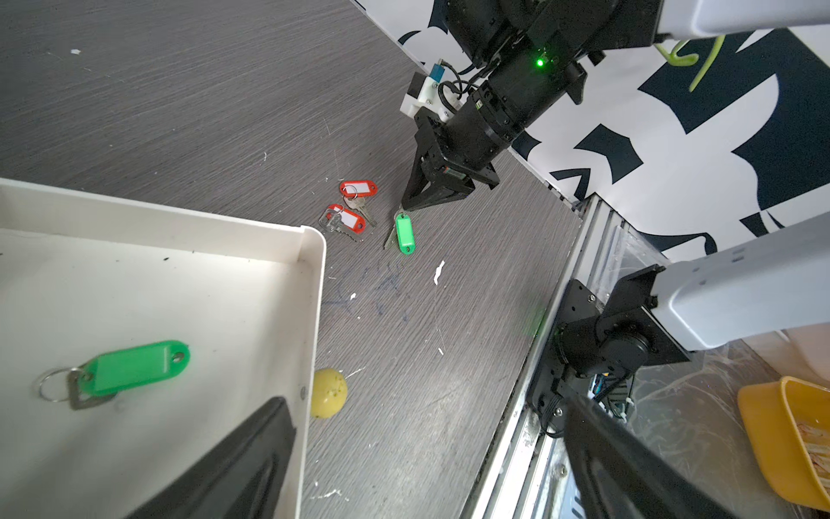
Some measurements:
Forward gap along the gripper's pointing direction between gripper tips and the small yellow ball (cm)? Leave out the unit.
6.1

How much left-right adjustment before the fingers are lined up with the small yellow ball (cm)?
left by 5.9

